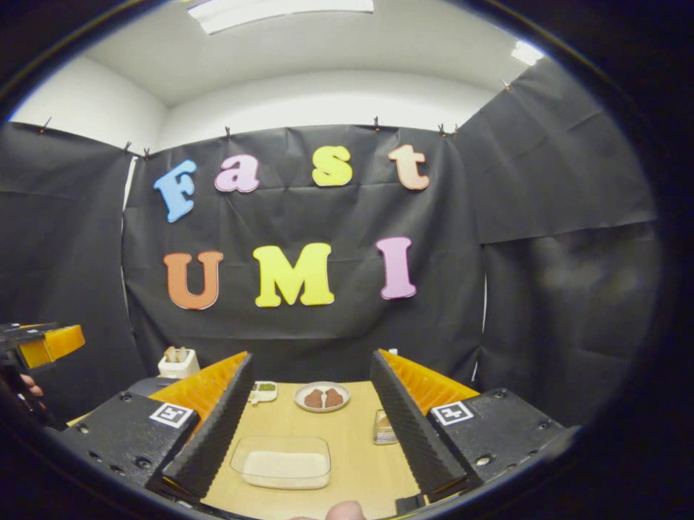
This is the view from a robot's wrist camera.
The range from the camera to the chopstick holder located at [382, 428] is 46cm.
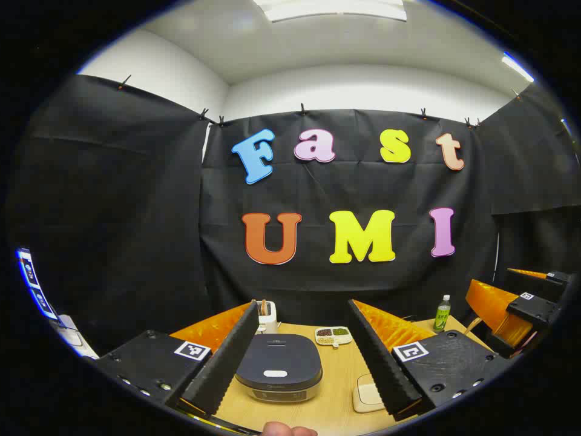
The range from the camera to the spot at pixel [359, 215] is 90cm.
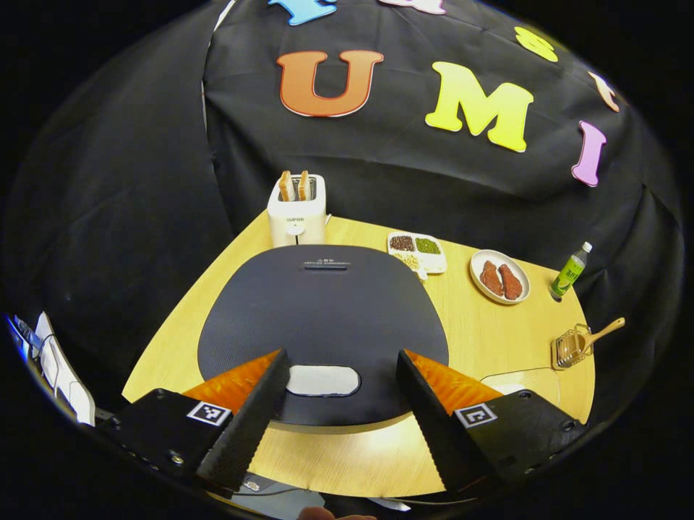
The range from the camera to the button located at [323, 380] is 14cm.
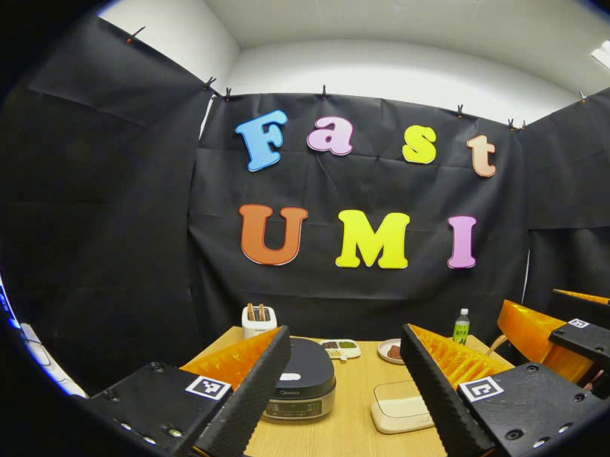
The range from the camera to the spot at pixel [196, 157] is 108cm.
